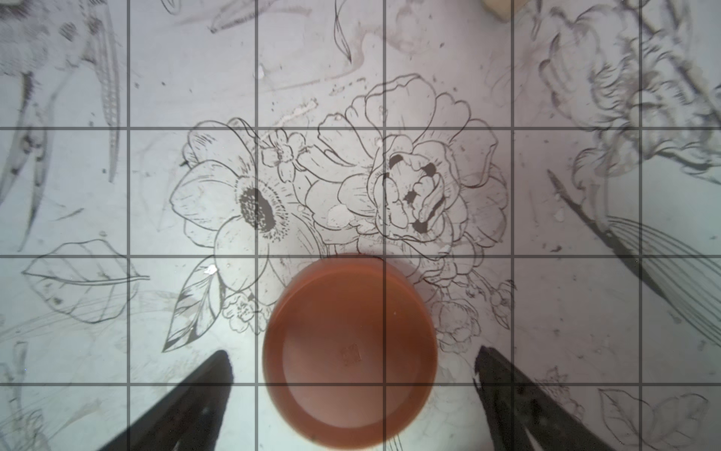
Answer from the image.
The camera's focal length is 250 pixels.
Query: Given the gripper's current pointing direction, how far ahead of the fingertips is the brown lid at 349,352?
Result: Roughly 1.8 centimetres ahead of the tips.
